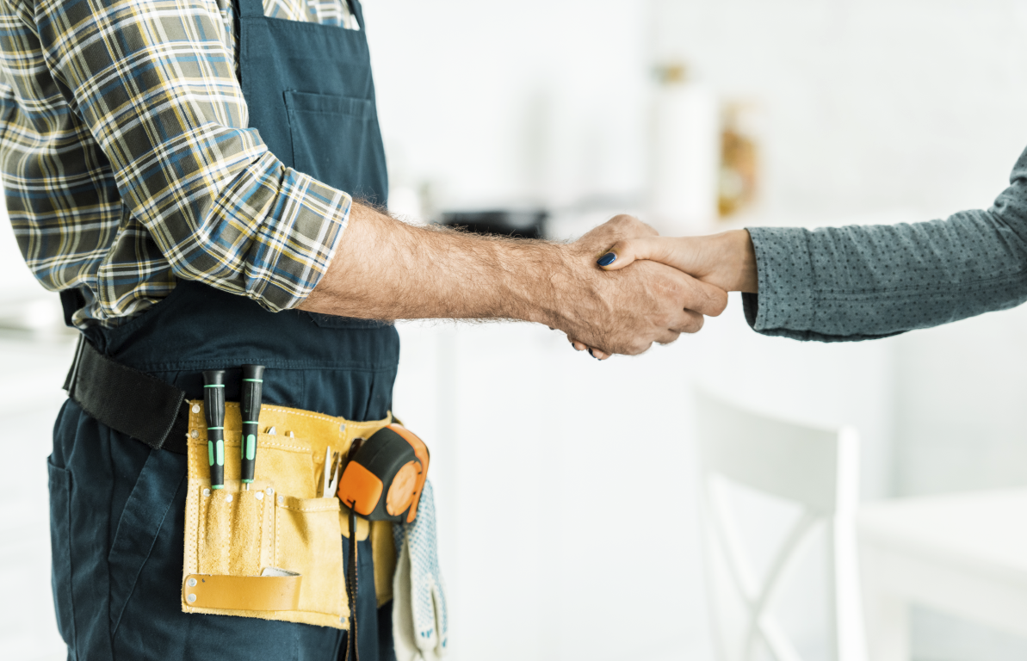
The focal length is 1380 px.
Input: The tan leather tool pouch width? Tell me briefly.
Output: Probably around 0.19 m.
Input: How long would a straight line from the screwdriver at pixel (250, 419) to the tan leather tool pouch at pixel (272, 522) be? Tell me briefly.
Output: About 0.10 m.
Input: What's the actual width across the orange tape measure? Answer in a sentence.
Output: I'd put it at 0.07 m.
